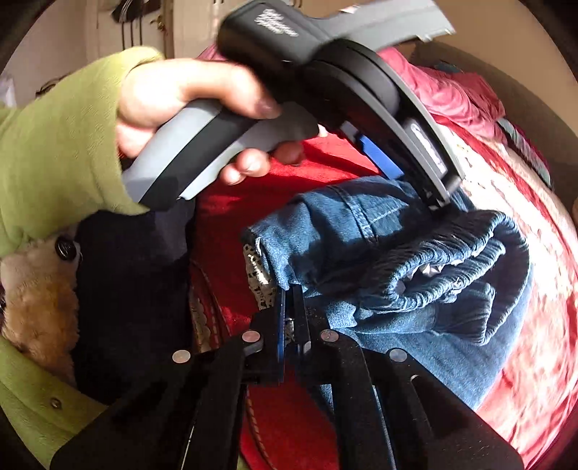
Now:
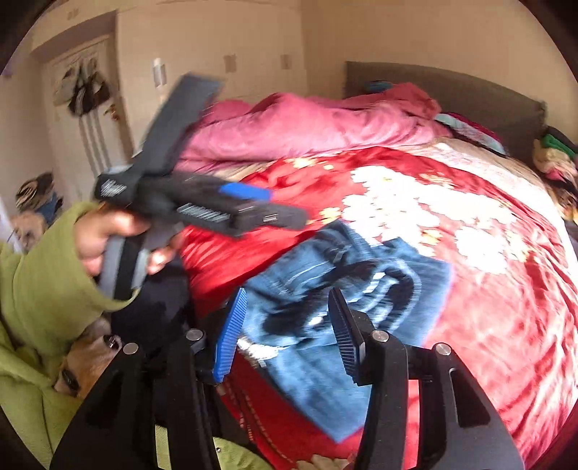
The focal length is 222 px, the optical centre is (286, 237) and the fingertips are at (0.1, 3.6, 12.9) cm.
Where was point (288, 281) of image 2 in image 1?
[374, 218]
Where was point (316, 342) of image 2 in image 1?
[395, 324]
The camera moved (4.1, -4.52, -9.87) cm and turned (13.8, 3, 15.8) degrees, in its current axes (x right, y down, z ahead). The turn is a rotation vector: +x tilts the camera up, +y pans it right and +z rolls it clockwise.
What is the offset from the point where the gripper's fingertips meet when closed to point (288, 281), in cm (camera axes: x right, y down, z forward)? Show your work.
In image 1: (374, 218)
Lens distortion: small
With the camera's turn undone = (374, 218) rotated by (-13.8, -3, -15.8) degrees = (360, 250)
Shift in x = 360 − 288 = 72 px
Pixels from centre = 360 − 286 = 74 px
Depth = (focal length × move right − pixels from centre × move ahead) ÷ shift = (222 × 4.1 − 74 × (-9.87)) ÷ 72 = (910.2 − (-730.38)) ÷ 72 = 1640.58 ÷ 72 = 22.8 cm
Right of the camera = (x − centre x) × depth ÷ focal length = (288 − 286) × 22.8 ÷ 222 = 0.2 cm
Down from the camera = (y − centre y) × depth ÷ focal length = (281 − 237) × 22.8 ÷ 222 = 4.5 cm
Offset = (right, down, depth) − fingertips = (0.2, 4.5, 22.8) − (0.1, 3.6, 12.9) = (0.1, 0.9, 9.9) cm
Is that point where the fingertips would close? no
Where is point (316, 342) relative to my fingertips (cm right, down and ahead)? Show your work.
In image 1: (395, 324)
Lens distortion: too large to triangulate
Depth by eye ≈ 19.5 cm
Right of the camera ≈ 2.9 cm
Down from the camera ≈ 10.0 cm
Offset = (right, down, depth) − fingertips = (2.9, 10.0, 19.5) − (0.1, 3.6, 12.9) = (2.8, 6.4, 6.6) cm
Is that point where the fingertips would close? no
